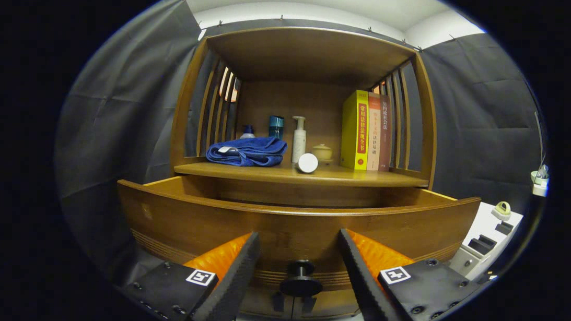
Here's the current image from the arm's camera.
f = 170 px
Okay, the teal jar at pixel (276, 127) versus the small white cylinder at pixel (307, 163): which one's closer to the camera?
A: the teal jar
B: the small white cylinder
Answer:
B
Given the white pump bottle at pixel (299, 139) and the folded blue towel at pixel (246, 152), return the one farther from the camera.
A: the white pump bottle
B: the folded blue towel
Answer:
A
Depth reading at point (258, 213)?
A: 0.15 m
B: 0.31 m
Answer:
A
